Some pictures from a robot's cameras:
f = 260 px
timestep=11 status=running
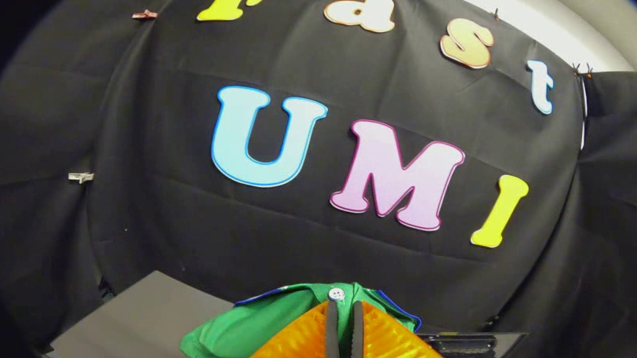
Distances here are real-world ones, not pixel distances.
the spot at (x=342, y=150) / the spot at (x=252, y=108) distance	32.1 centimetres.
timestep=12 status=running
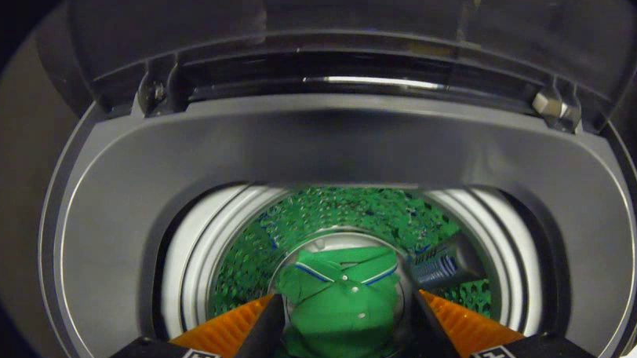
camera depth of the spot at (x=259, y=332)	10.3 centimetres.
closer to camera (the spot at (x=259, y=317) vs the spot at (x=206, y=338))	The spot at (x=206, y=338).
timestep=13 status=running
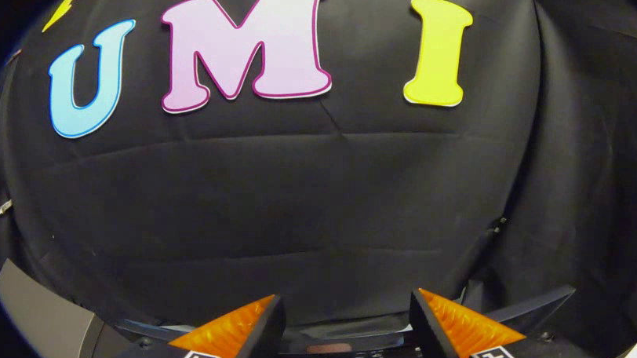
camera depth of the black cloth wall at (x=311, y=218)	64.5 centimetres.
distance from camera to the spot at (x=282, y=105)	52.8 centimetres.
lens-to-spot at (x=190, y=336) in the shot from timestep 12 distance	8.9 centimetres.
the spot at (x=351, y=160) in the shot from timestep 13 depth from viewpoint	59.4 centimetres.
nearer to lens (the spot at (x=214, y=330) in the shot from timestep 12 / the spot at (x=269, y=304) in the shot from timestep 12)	The spot at (x=214, y=330) in the shot from timestep 12.
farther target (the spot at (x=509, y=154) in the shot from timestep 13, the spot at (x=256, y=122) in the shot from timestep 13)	The spot at (x=509, y=154) in the shot from timestep 13.
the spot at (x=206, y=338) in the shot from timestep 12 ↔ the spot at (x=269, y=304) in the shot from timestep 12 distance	4.9 centimetres.
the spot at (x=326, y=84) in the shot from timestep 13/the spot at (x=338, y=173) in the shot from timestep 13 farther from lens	The spot at (x=338, y=173) in the shot from timestep 13.
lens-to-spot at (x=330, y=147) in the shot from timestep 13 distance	57.7 centimetres.
